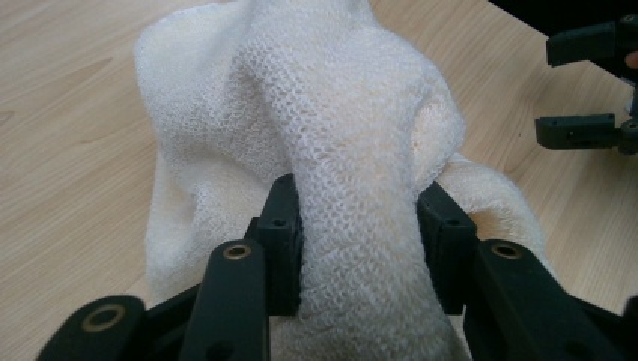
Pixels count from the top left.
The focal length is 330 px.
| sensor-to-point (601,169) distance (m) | 0.251 |
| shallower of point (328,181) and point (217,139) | point (328,181) |
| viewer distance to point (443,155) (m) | 0.102 |
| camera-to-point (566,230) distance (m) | 0.222 |
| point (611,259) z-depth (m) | 0.217 |
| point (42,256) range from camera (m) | 0.175 |
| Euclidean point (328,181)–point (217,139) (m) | 0.053 |
